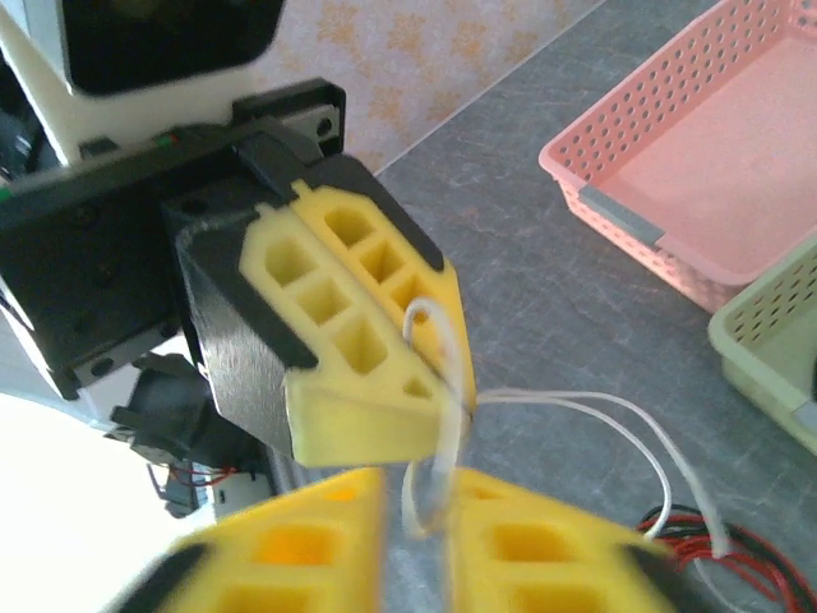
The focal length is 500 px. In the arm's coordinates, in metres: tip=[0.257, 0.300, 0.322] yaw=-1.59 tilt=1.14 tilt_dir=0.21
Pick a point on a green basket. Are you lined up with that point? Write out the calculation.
Green basket: at (764, 332)
Going straight down, the gripper lands at: (627, 610)
Offset right in the image ≈ 0.130 m
Offset up in the image ≈ 0.156 m
Image right, in the arm's axes = (cos(yaw), sin(yaw)) = (cos(-1.59), sin(-1.59)) = (-0.019, -1.000)
Image up, in the arm's axes = (-sin(yaw), cos(yaw)) = (1.000, -0.019)
Move = offset right * image right + offset up * image up = 0.130 * (-0.019, -1.000) + 0.156 * (1.000, -0.019) = (0.154, -0.133) m
Goal = tip + move = (0.257, 0.300) + (0.154, -0.133) = (0.411, 0.167) m
Distance to move = sqrt(0.154^2 + (-0.133)^2) = 0.203 m
Lined up (within 0.02 m)? 0.203 >= 0.02, so no
